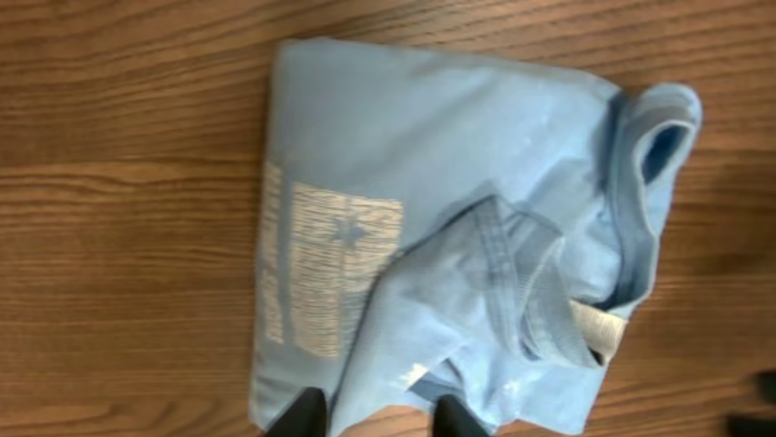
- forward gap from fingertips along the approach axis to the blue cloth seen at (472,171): 13.4 centimeters
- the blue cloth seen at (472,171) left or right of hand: right
